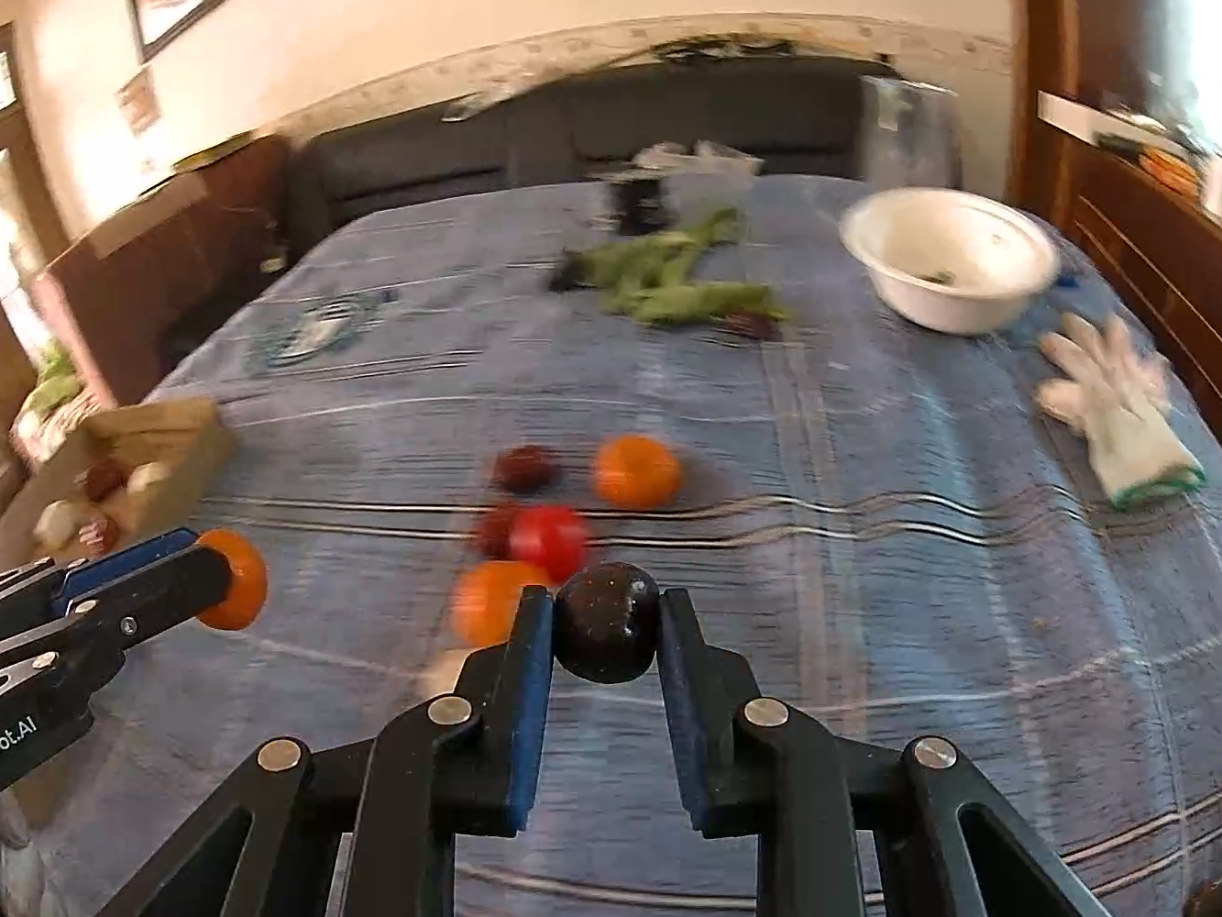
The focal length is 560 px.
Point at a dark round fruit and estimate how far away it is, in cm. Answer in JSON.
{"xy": [604, 633], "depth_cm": 11.0}
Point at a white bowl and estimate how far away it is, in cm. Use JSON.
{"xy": [951, 260], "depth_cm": 34.3}
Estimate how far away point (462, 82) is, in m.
1.355
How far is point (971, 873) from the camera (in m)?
0.041
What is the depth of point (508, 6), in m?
1.188
